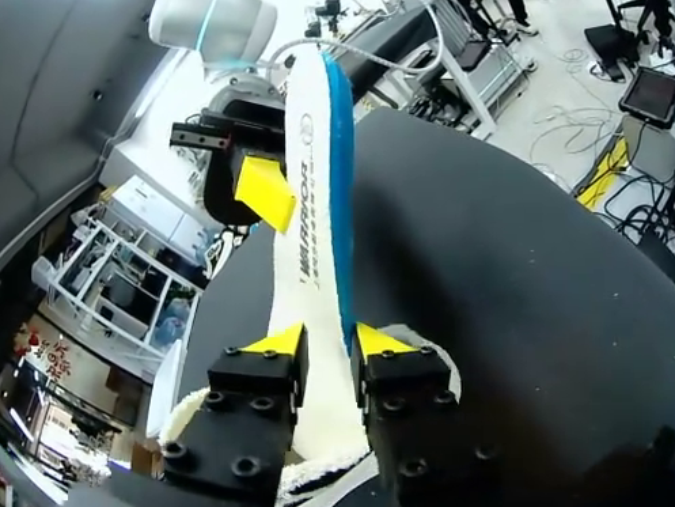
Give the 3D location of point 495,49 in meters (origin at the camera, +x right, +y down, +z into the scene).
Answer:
(0.903, -1.105, 1.121)

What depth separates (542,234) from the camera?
0.535 ft

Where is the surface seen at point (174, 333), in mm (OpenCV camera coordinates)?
(-1794, 942, 2750)

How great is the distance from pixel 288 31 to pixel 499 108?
3.480 m

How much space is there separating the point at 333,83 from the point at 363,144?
40.7 cm

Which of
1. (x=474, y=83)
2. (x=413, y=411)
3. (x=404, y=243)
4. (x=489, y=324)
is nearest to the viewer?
(x=413, y=411)

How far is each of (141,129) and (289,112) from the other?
515.3cm

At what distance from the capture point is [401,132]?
0.392m

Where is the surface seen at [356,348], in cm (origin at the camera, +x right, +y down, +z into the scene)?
(0.7, 3.7, 10.7)

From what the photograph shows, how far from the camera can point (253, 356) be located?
87mm

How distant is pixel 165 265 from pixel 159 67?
10.179 feet

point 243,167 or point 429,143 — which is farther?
point 429,143

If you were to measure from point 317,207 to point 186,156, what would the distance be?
16.536 feet

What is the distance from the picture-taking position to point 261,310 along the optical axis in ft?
1.373

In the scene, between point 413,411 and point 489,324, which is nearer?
point 413,411

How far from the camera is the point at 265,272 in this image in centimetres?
48.5

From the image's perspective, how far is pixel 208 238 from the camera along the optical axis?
4129mm

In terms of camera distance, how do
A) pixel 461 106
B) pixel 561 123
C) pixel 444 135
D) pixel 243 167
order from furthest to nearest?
pixel 461 106
pixel 561 123
pixel 444 135
pixel 243 167

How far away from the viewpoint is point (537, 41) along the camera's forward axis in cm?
128.0

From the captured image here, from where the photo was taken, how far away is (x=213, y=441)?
0.055 metres

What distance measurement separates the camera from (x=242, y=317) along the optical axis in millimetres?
457

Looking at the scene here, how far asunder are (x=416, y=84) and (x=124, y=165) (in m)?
4.271
